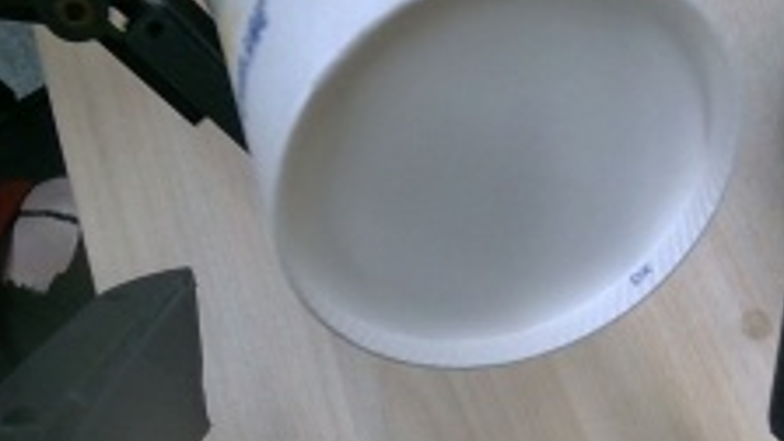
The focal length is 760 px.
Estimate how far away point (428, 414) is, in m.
0.176
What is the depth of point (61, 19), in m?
0.113
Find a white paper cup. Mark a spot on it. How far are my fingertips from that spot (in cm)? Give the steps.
Where the fingertips would meet: at (478, 306), depth ~ 11.2 cm
White paper cup: at (484, 85), depth ~ 7.9 cm
Forward = object depth - fingertip depth = 7.9 - 11.2 = -3.3 cm
Right of the fingertips ~ -0.2 cm
Down from the fingertips ~ -2.5 cm
Distance = sqrt(forward**2 + right**2 + down**2) = sqrt((-3.3)**2 + (-0.2)**2 + (-2.5)**2) = 4.1 cm
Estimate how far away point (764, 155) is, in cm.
16.5
